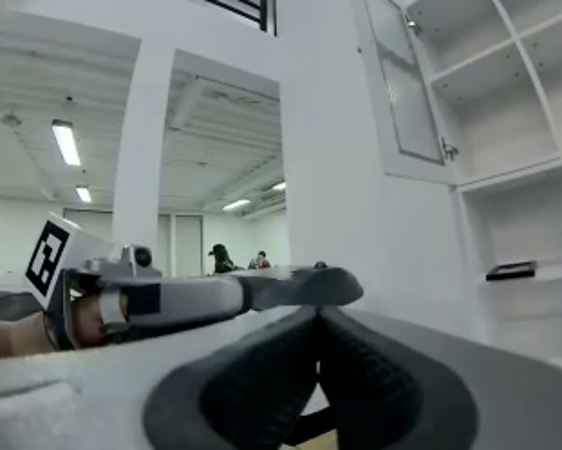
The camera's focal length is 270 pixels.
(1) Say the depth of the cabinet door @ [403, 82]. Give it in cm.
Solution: Its depth is about 56.2 cm.
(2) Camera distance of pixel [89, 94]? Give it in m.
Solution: About 2.186 m from the camera.
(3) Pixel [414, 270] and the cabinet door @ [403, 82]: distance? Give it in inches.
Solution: Close to 28.8 in.
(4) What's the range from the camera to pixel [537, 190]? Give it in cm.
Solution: Roughly 59.6 cm.
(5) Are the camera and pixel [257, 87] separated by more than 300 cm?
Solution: no
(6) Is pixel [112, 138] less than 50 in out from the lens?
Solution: no
